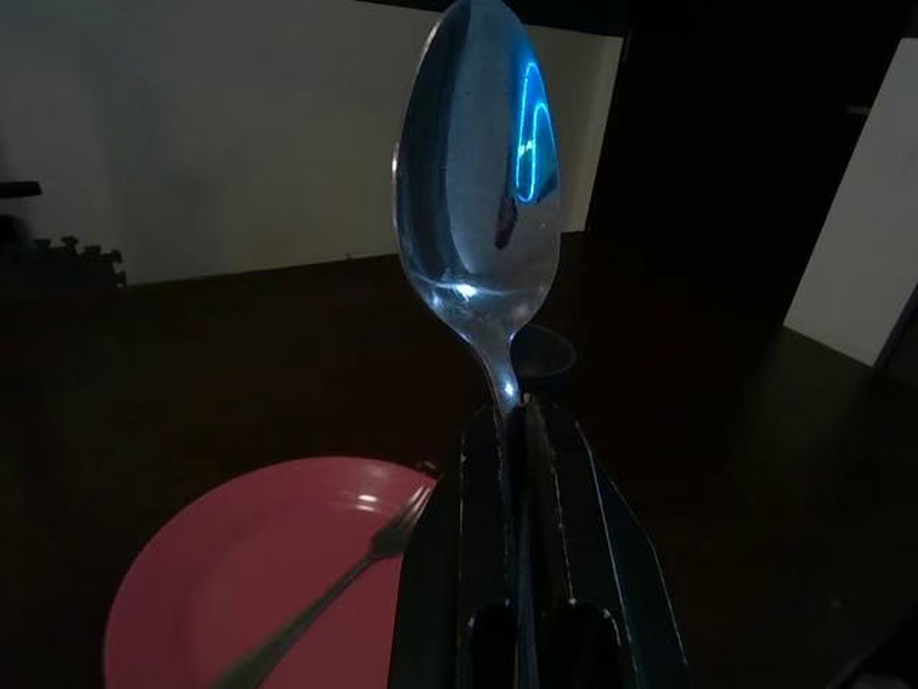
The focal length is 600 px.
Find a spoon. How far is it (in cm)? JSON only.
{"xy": [476, 157], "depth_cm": 11.7}
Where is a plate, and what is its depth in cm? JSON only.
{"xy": [260, 546], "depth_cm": 33.8}
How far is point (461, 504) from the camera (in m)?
0.077
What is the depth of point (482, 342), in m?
0.120
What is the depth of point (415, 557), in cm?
7.2
